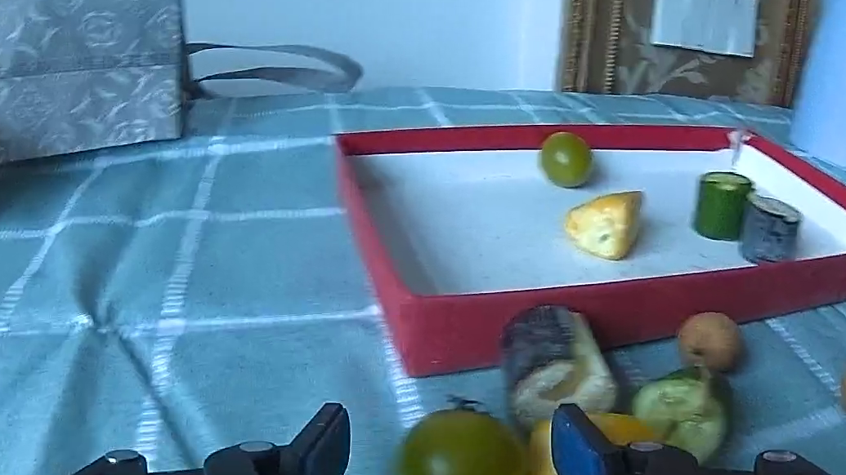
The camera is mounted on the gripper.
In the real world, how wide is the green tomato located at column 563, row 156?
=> 3.3 cm.
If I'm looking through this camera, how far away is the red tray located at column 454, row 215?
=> 33.3 cm.
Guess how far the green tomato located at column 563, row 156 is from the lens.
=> 36.7 cm.
